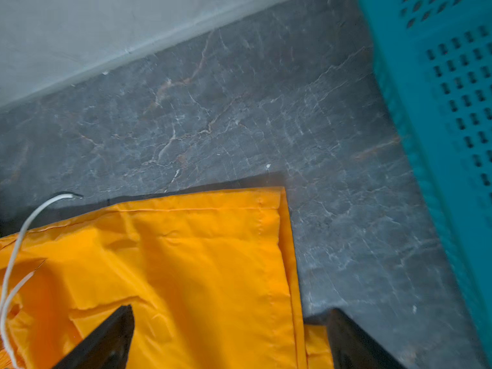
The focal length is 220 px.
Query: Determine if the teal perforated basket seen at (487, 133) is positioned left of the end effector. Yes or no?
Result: No.
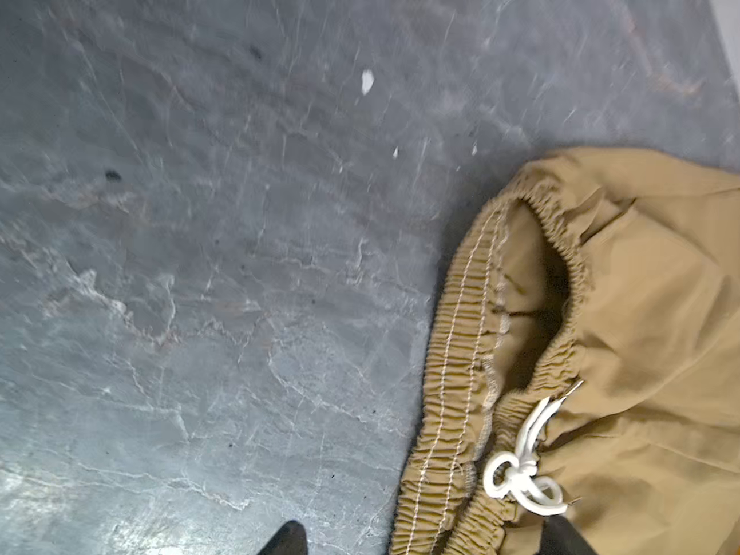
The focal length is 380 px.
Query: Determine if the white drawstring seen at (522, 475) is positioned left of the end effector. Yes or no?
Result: No.
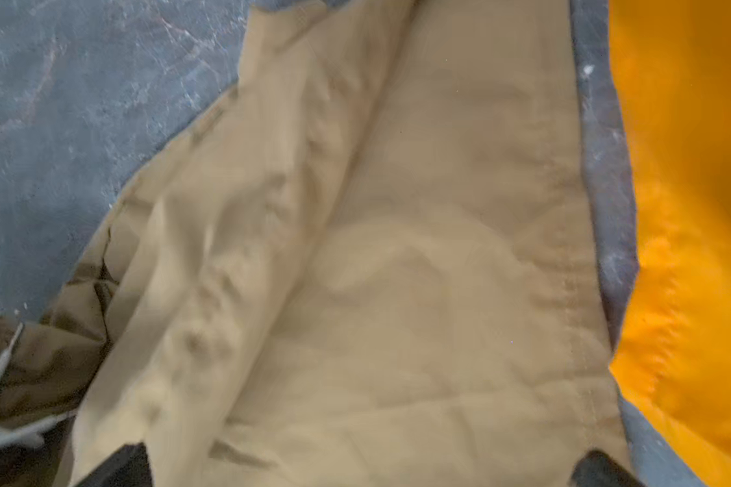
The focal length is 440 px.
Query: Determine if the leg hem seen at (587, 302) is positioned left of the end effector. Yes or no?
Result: No.
